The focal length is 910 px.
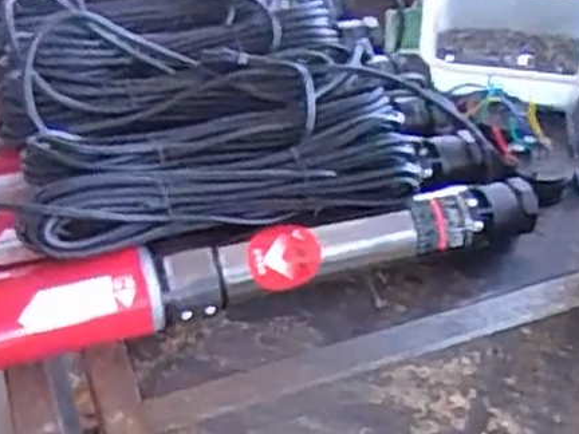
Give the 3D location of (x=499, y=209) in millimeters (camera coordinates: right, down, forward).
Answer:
(202, -7, 872)

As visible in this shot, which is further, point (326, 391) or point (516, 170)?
point (516, 170)

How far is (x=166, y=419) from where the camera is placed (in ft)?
2.403

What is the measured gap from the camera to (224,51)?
89.5cm

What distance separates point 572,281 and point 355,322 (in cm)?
21.9

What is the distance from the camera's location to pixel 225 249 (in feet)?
2.569

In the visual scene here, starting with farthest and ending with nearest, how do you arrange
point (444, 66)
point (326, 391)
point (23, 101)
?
point (444, 66) → point (23, 101) → point (326, 391)

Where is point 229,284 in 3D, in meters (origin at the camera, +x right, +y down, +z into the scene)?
(-0.051, 0.058, 0.780)

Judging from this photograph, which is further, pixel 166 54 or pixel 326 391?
pixel 166 54

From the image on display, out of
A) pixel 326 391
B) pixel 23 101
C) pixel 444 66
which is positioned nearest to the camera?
pixel 326 391

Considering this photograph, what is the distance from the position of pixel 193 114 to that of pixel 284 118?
3.45 inches

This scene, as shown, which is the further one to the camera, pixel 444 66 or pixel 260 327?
pixel 444 66

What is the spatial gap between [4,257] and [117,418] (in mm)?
170

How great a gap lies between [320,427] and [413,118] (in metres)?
0.360

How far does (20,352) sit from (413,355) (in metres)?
0.329

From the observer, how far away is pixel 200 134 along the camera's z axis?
0.836 m

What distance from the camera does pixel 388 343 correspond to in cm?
79.6

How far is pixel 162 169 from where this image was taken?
782mm

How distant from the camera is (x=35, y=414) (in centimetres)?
75.1

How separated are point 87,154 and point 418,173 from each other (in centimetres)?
30.5

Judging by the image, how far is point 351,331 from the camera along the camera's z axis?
31.65 inches

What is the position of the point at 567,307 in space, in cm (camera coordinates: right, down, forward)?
(25.9, 8.4, 84.1)

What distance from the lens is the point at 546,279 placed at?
0.857 metres
